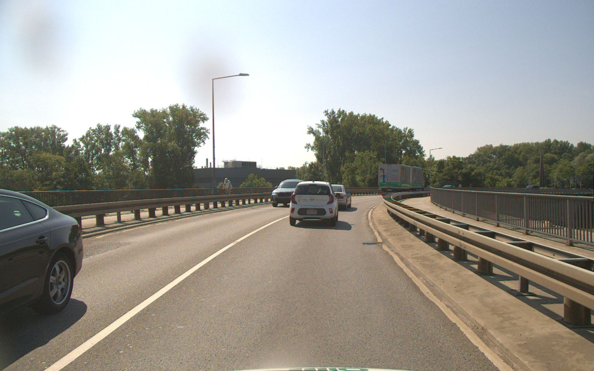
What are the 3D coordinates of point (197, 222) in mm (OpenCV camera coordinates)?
(-3636, 1315, 17436)

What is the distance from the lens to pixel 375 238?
1297cm

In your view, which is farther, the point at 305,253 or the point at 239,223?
the point at 239,223

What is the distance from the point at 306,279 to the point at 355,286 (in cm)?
82

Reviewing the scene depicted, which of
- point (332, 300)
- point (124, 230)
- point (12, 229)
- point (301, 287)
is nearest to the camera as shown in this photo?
point (12, 229)

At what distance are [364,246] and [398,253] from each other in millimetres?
1474

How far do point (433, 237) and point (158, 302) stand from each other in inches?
283

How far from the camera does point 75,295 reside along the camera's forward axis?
629 cm

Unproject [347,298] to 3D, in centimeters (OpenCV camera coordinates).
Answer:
(57, 138, 623)

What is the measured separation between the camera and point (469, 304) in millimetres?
5741

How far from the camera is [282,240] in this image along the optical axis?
12.3m

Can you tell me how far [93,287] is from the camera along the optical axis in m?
6.30

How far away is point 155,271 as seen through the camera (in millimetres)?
7942

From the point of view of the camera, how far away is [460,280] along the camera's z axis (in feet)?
23.2

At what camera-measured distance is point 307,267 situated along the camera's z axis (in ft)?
27.6

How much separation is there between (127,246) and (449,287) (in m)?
7.06

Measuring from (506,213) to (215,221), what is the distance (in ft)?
31.2

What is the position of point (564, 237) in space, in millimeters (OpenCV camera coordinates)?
(6057, 1203, 11520)

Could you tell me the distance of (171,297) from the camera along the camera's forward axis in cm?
624

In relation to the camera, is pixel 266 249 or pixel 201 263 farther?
pixel 266 249

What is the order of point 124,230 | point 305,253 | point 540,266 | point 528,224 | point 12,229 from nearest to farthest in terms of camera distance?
point 12,229 < point 540,266 < point 305,253 < point 528,224 < point 124,230

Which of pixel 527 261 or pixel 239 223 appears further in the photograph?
pixel 239 223

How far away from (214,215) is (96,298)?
50.2ft
